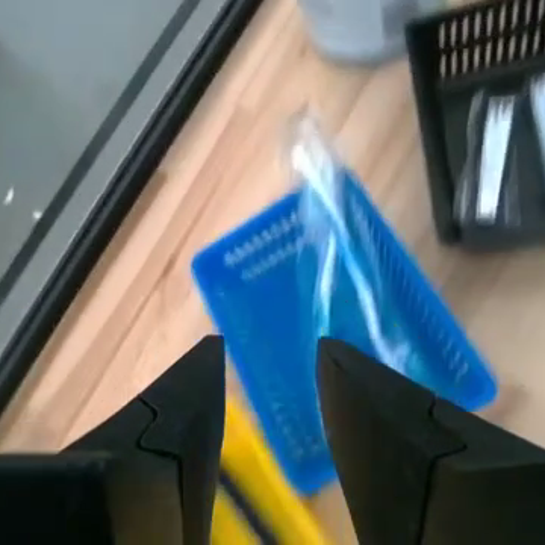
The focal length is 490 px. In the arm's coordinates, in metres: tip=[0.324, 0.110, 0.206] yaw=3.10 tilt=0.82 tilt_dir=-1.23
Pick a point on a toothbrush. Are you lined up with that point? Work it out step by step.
Toothbrush: at (323, 227)
Going straight down, the gripper lands at: (381, 438)
Offset right in the picture ~ -0.011 m
Offset up in the picture ~ 0.108 m
Picture right, in the arm's axes = (cos(yaw), sin(yaw)) = (cos(3.10), sin(3.10)) = (-0.999, 0.042)
Picture up, in the arm's axes = (-sin(yaw), cos(yaw)) = (-0.042, -0.999)
Move = offset right * picture right + offset up * picture up = -0.011 * (-0.999, 0.042) + 0.108 * (-0.042, -0.999) = (0.006, -0.108) m
Goal = tip + move = (0.324, 0.110) + (0.006, -0.108) = (0.330, 0.002) m
Distance to move = sqrt(0.006**2 + (-0.108)**2) = 0.108 m
Lined up (within 0.02 m)? 0.108 >= 0.02, so no
